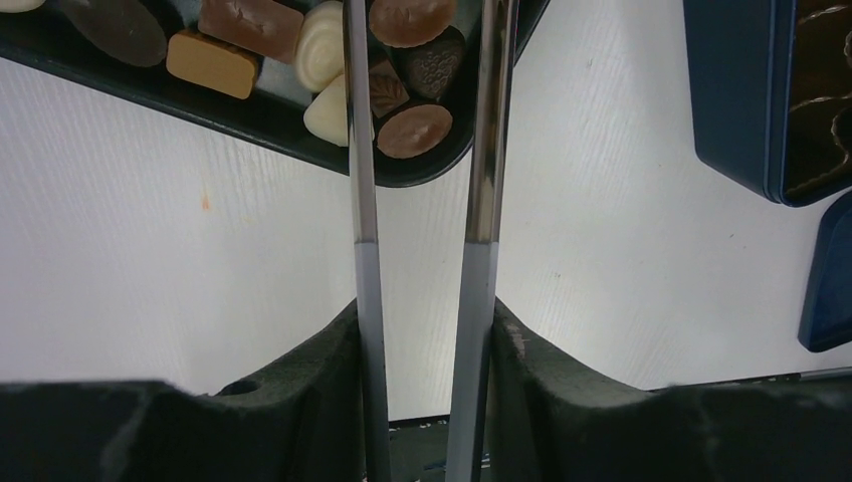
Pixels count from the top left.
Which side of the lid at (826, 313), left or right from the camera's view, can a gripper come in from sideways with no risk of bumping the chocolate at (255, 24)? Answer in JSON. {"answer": "right"}
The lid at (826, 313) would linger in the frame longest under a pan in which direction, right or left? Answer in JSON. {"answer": "right"}
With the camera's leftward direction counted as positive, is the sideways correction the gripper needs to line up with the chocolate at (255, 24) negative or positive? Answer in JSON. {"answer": "positive"}
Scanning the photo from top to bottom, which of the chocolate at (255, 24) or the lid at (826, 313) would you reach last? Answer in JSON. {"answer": "the lid"}
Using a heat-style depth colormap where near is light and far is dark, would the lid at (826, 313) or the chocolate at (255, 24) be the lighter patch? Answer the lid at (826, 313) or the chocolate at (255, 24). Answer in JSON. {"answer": "the chocolate"}
